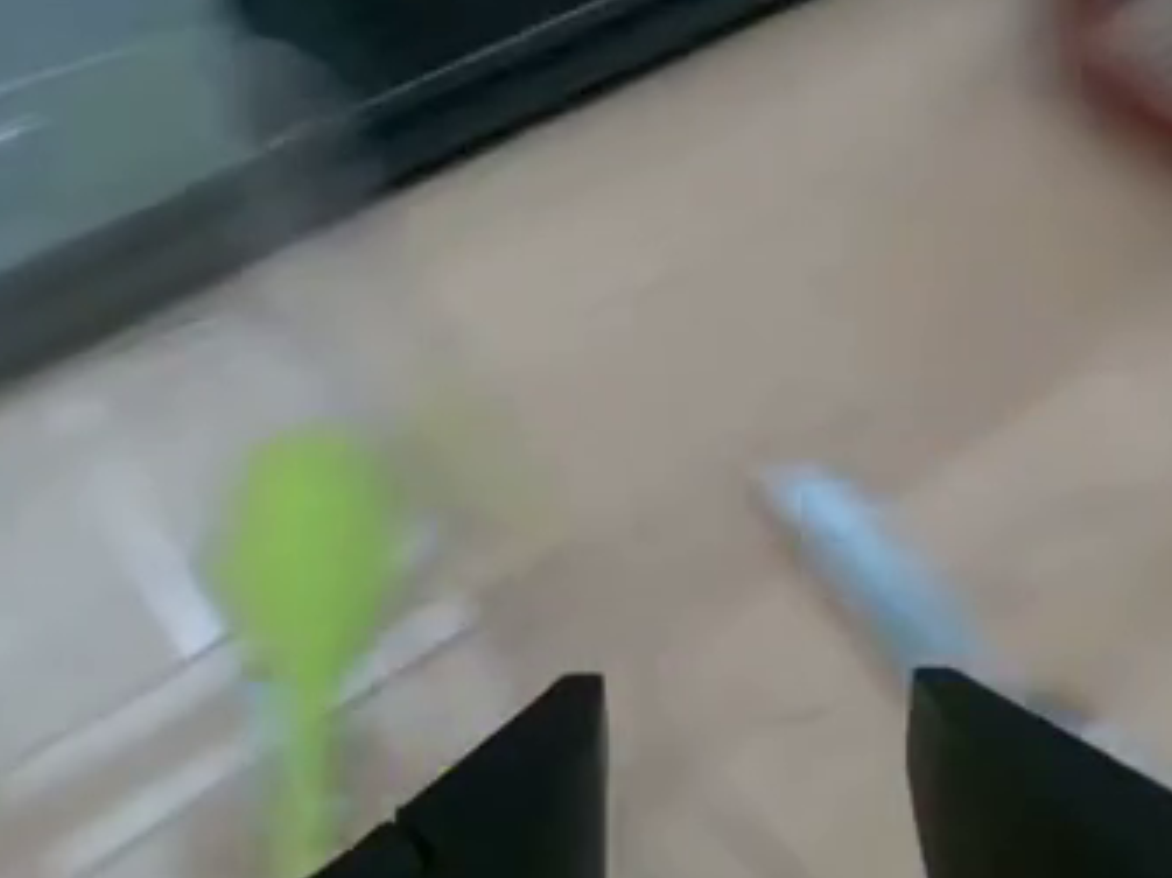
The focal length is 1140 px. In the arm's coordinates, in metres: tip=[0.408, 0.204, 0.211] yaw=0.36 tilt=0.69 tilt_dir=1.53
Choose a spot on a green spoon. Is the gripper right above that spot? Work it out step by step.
Green spoon: at (302, 571)
Where the gripper would land: (453, 787)
Gap right in the picture ≈ -0.041 m
Gap up in the picture ≈ 0.055 m
Picture right, in the arm's axes = (cos(yaw), sin(yaw)) = (cos(0.36), sin(0.36)) = (0.936, 0.352)
Picture up, in the arm's axes = (-sin(yaw), cos(yaw)) = (-0.352, 0.936)
Move = gap right · picture right + gap up · picture up = -0.041 · (0.936, 0.352) + 0.055 · (-0.352, 0.936) = (-0.058, 0.037) m
New position = tip + move = (0.408, 0.204) + (-0.058, 0.037) = (0.350, 0.241) m
Distance to move = √((-0.058)² + 0.037²) = 0.069 m
Lined up (within 0.02 m)? 0.069 ≥ 0.02, so no
